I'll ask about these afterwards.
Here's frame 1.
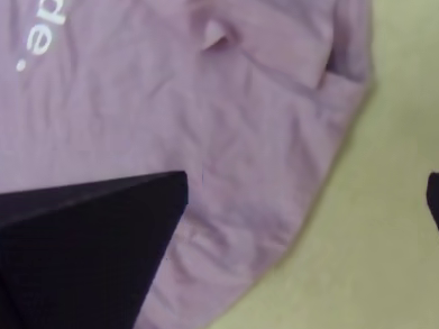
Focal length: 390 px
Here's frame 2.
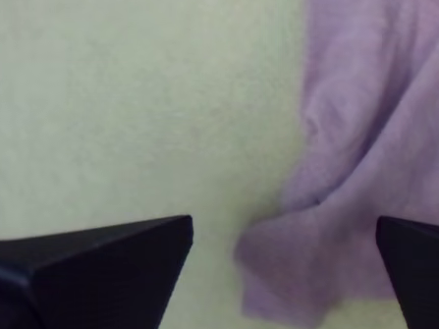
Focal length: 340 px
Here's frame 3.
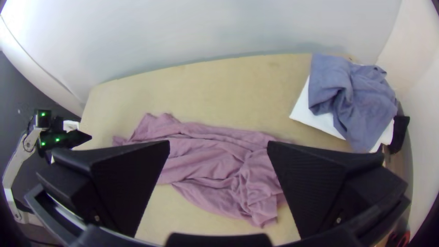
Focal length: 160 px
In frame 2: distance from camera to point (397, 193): 114 mm
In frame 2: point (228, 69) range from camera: 127 mm
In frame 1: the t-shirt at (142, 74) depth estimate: 221 mm
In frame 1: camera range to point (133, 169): 225 mm
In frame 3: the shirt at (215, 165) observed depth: 342 mm
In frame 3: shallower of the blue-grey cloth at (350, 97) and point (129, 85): The blue-grey cloth at (350, 97)
